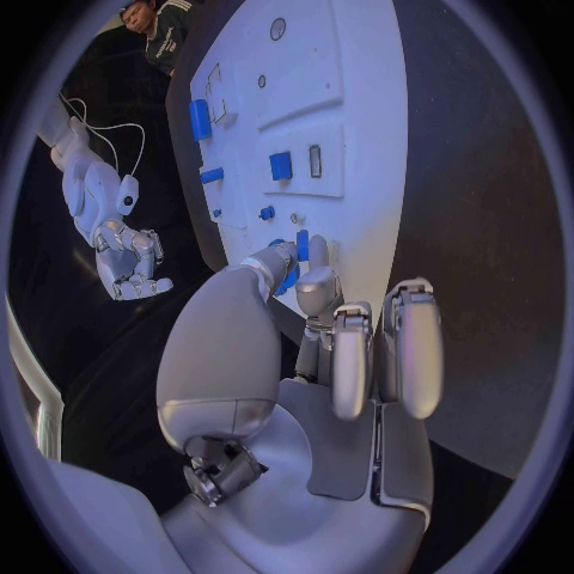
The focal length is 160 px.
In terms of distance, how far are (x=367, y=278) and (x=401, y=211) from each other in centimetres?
6.9

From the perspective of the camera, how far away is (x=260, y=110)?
141 mm

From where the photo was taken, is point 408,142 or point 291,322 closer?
point 408,142

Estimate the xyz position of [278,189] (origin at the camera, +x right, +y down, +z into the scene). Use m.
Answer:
(-0.015, -0.096, 0.186)

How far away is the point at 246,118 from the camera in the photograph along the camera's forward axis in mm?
165

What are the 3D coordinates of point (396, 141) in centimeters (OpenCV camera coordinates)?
(7.9, -8.7, 8.7)

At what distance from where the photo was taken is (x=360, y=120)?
0.314ft

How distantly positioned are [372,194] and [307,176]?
65mm

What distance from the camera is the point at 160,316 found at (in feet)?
2.501

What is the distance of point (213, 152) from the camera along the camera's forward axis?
246 millimetres

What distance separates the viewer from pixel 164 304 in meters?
0.830

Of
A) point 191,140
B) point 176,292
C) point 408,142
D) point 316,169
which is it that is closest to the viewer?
point 408,142

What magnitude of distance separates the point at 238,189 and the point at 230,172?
1.07 inches

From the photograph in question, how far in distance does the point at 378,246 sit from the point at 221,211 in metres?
0.289

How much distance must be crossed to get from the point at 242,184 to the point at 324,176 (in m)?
0.153

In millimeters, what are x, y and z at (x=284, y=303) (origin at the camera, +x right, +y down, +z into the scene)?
(-12, 23, 303)

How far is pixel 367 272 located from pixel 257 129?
0.189 m

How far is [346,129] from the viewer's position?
107mm

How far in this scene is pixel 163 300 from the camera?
2.788ft

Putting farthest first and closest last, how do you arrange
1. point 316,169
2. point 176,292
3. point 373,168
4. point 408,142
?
point 176,292, point 316,169, point 373,168, point 408,142

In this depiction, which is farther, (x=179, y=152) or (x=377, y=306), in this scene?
(x=179, y=152)

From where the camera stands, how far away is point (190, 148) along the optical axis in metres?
0.322

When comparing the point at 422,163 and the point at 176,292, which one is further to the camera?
the point at 176,292
